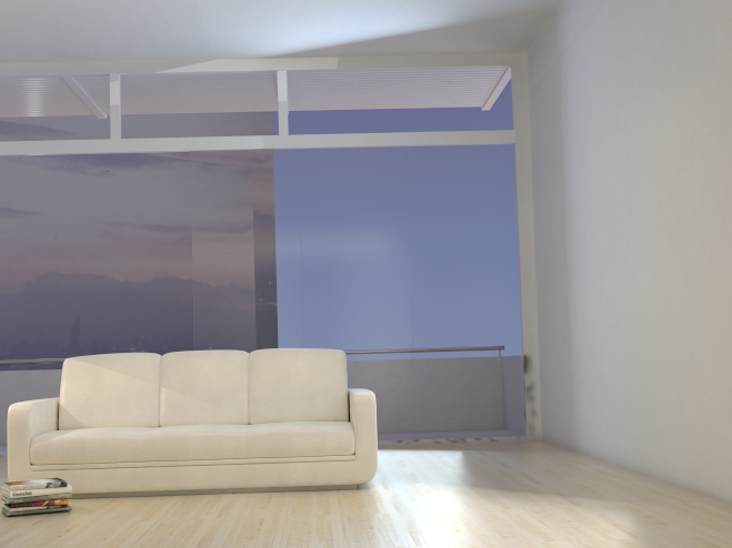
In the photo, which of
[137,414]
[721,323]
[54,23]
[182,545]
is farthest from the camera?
[54,23]

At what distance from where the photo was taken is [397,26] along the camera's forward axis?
8403mm

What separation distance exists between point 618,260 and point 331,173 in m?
3.32

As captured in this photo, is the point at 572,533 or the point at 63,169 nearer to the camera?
the point at 572,533

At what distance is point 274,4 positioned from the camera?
782 centimetres

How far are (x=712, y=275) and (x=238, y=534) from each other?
2.69 m

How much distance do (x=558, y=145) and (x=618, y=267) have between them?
1850mm

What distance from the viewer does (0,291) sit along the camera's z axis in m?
13.2

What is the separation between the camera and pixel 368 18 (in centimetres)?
819

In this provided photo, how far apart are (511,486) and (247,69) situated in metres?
5.02

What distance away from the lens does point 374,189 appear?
912 cm

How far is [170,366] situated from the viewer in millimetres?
6400

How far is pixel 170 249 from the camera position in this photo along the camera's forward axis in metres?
15.0

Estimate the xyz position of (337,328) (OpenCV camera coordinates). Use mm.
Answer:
(-265, 504, 8990)

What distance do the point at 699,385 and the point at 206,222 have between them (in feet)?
16.7

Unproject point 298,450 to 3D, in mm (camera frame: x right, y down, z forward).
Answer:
(-397, 1038, 5729)

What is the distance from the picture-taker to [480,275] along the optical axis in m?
9.10

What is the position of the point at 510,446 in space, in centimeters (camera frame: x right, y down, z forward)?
(123, 147, 837)

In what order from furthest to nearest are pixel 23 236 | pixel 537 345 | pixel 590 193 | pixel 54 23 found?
pixel 23 236 → pixel 537 345 → pixel 54 23 → pixel 590 193

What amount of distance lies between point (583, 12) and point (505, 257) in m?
2.54

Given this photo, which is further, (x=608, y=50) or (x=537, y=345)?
(x=537, y=345)

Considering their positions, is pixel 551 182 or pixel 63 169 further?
pixel 63 169

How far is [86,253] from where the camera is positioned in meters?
14.1
